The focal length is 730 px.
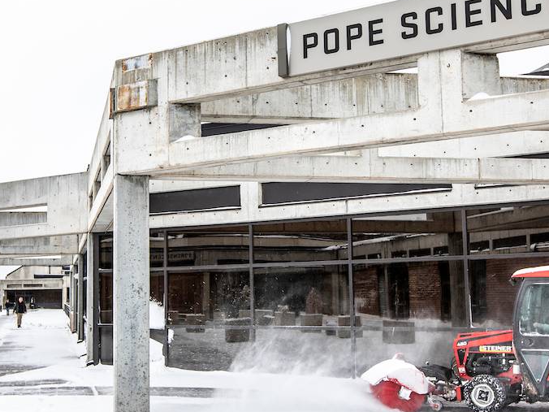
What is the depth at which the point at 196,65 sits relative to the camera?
9.69 metres

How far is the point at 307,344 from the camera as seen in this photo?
15658 mm

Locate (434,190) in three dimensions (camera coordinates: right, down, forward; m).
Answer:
(3.20, -0.31, 14.75)

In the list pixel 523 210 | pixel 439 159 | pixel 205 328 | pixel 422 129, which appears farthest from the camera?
pixel 205 328

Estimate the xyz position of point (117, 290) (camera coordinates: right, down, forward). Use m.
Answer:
(-2.08, 1.12, 9.62)

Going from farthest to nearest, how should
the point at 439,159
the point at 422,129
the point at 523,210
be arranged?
1. the point at 523,210
2. the point at 439,159
3. the point at 422,129

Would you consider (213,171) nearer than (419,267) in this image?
Yes

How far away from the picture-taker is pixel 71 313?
39190mm

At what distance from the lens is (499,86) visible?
8.46 m

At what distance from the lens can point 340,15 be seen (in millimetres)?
8973

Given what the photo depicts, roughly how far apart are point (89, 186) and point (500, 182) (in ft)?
37.9

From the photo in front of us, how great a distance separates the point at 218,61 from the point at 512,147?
7.26 m

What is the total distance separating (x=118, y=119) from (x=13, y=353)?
1518 cm

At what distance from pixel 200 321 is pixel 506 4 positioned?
10.9 m

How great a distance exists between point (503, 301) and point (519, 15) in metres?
7.44

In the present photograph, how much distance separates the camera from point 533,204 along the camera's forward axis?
14122mm

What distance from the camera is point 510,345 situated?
1098 centimetres

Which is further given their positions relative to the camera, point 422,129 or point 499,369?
point 499,369

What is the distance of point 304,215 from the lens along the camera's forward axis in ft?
51.4

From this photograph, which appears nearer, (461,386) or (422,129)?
(422,129)

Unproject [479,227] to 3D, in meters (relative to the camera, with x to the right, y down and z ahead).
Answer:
(4.01, 0.43, 14.41)

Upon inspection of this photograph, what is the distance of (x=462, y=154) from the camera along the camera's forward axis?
14.6m

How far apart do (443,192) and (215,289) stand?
5552 millimetres
